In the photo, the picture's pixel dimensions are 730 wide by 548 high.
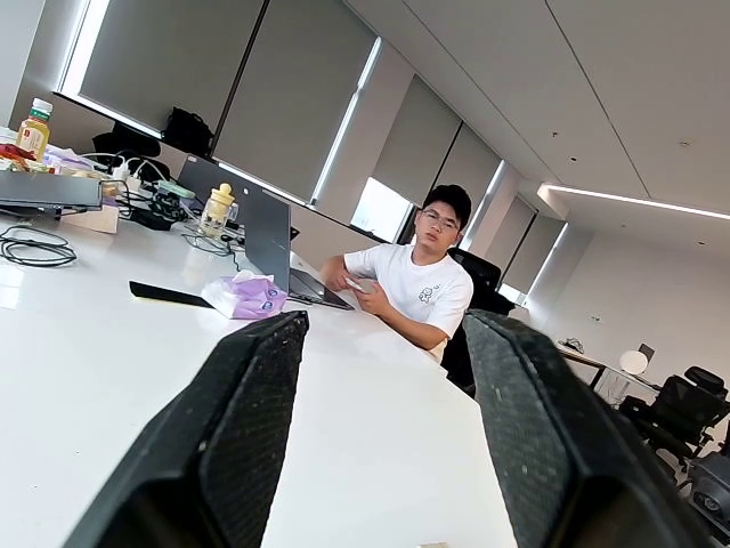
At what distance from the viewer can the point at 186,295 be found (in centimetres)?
61.8

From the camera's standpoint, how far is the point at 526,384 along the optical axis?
6.5 centimetres

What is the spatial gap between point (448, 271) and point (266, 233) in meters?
0.60

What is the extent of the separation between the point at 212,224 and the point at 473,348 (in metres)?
1.23

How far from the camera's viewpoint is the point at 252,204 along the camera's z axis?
1.00 m

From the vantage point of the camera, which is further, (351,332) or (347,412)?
(351,332)

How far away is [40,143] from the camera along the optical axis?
0.89 metres

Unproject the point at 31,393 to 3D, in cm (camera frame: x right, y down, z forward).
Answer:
(-28.8, 8.1, 28.5)

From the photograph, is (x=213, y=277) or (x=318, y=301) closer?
(x=213, y=277)

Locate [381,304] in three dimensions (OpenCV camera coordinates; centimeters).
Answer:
(1.4, 2.6, 109.8)

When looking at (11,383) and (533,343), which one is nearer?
(533,343)

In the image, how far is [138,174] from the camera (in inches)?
46.48

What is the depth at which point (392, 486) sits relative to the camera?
377 mm

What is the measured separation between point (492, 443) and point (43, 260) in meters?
0.66

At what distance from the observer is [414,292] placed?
1.19 metres

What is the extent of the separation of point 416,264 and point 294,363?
114.4 centimetres

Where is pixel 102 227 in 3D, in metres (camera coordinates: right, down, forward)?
(-0.579, -0.144, 0.730)

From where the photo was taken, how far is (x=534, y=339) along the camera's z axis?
0.07 meters

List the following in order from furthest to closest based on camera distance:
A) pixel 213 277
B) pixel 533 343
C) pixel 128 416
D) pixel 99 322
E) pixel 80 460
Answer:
pixel 213 277
pixel 99 322
pixel 128 416
pixel 80 460
pixel 533 343

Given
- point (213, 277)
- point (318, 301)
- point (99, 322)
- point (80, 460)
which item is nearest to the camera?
point (80, 460)

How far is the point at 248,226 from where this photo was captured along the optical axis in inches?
41.47

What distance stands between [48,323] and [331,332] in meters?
0.48

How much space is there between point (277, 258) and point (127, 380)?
572 millimetres
